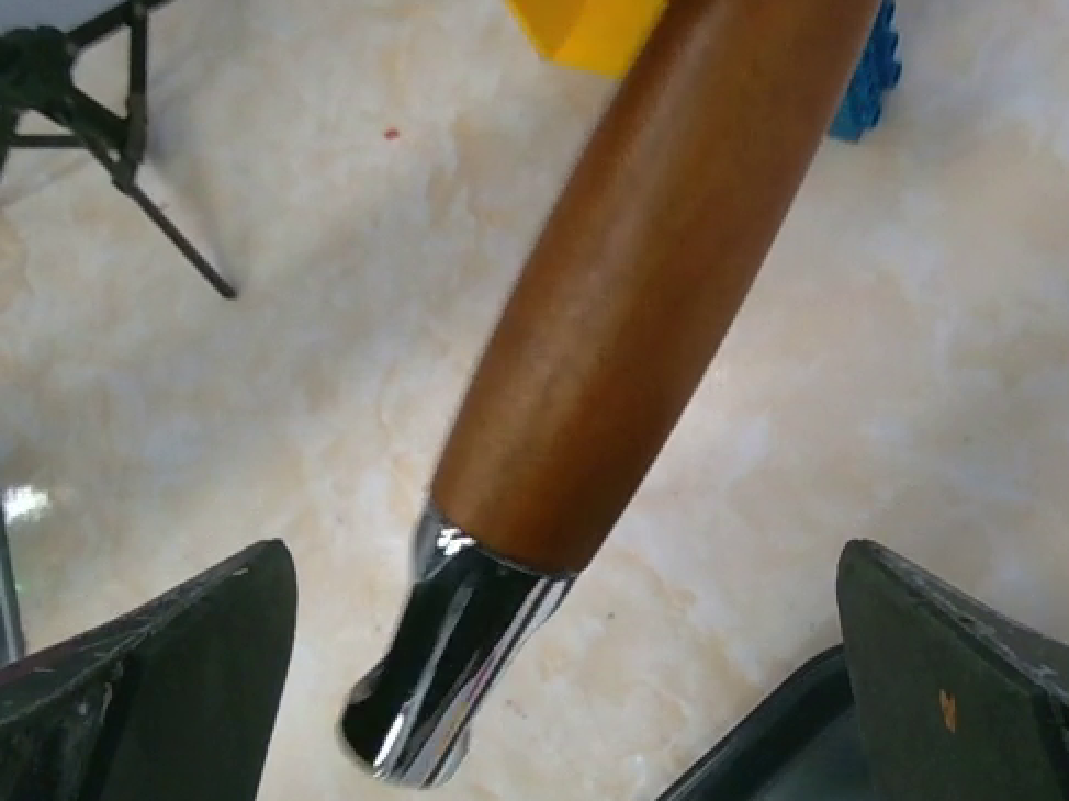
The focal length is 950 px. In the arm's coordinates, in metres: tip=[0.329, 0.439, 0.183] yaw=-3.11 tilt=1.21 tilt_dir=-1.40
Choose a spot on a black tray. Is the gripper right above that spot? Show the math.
Black tray: pixel (775, 799)
Spot straight below the gripper: (568, 558)
Error right in the picture ≈ 0.006 m
Error up in the picture ≈ -0.043 m
Picture right, in the arm's axes = (cos(yaw), sin(yaw)) = (cos(-3.11), sin(-3.11)) = (-1.000, -0.032)
Picture up, in the arm's axes = (-sin(yaw), cos(yaw)) = (0.032, -1.000)
Move = error right * picture right + error up * picture up = 0.006 * (-1.000, -0.032) + (-0.043) * (0.032, -1.000) = (-0.007, 0.043) m
New position = tip + move = (0.329, 0.439) + (-0.007, 0.043) = (0.322, 0.482) m
Distance to move = sqrt((-0.007)^2 + 0.043^2) = 0.044 m
Lined up (within 0.02 m)? 0.044 >= 0.02, so no
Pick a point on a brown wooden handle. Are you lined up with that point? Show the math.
Brown wooden handle: pixel (672, 202)
Spot straight below the gripper: (568, 558)
Error right in the picture ≈ 0.032 m
Error up in the picture ≈ 0.027 m
Picture right, in the arm's axes = (cos(yaw), sin(yaw)) = (cos(-3.11), sin(-3.11)) = (-1.000, -0.032)
Picture up, in the arm's axes = (-sin(yaw), cos(yaw)) = (0.032, -1.000)
Move = error right * picture right + error up * picture up = 0.032 * (-1.000, -0.032) + 0.027 * (0.032, -1.000) = (-0.031, -0.028) m
New position = tip + move = (0.329, 0.439) + (-0.031, -0.028) = (0.298, 0.411) m
Distance to move = sqrt((-0.031)^2 + (-0.028)^2) = 0.042 m
Lined up (within 0.02 m)? 0.042 >= 0.02, so no
